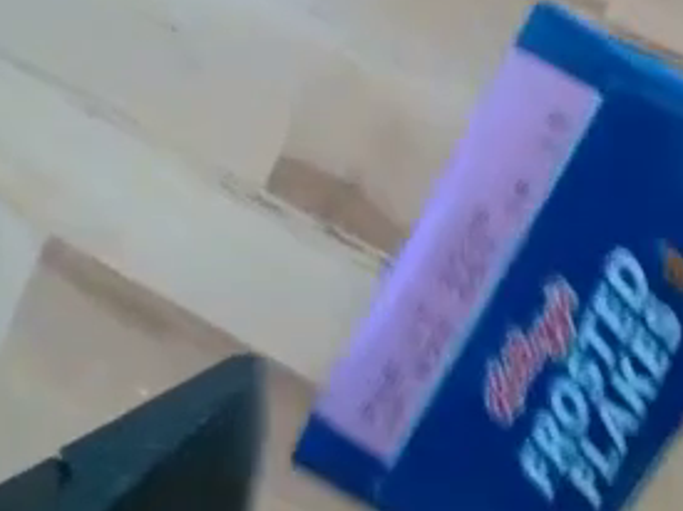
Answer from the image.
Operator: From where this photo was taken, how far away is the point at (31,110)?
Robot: 0.254m
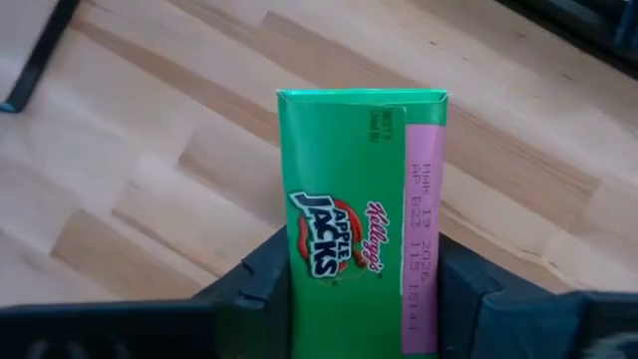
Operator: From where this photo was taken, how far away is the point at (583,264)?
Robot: 0.196m
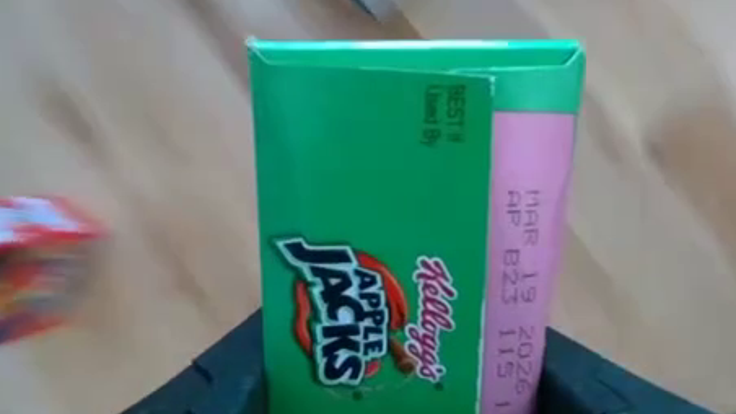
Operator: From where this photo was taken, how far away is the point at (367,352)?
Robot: 0.068m
